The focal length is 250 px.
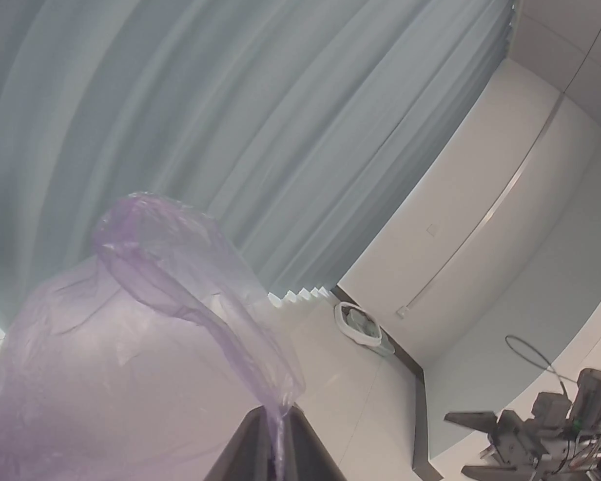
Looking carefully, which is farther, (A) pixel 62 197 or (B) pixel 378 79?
(B) pixel 378 79

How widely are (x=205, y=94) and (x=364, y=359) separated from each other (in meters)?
1.54

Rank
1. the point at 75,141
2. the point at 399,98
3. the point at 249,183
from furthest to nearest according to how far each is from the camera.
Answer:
the point at 399,98 → the point at 249,183 → the point at 75,141

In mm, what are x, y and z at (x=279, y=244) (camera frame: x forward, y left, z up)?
(960, 81, -15)

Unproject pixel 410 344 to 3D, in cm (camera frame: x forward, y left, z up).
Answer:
(184.9, -89.7, -80.2)

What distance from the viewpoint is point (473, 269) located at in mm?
1755

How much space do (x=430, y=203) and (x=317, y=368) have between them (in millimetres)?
1524

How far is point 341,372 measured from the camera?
1.15m

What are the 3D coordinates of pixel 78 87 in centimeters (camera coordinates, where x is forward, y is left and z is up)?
(26.1, 31.2, 24.3)

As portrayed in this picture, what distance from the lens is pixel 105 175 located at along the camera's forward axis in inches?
15.41

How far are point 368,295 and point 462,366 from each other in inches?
34.61

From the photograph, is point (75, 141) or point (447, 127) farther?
point (447, 127)

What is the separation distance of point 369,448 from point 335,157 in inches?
43.12

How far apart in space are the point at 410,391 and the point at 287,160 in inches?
63.98

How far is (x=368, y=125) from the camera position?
0.87 m

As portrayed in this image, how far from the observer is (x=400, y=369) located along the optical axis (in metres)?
1.66

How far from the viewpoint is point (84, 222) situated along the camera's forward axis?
404 millimetres

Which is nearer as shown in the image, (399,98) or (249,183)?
(249,183)

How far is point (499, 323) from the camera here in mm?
1384

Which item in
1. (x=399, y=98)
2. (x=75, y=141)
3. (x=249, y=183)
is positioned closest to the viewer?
(x=75, y=141)

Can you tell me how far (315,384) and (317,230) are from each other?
657 millimetres

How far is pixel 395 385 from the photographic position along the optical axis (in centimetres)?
138.2

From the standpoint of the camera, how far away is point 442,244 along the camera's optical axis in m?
1.84
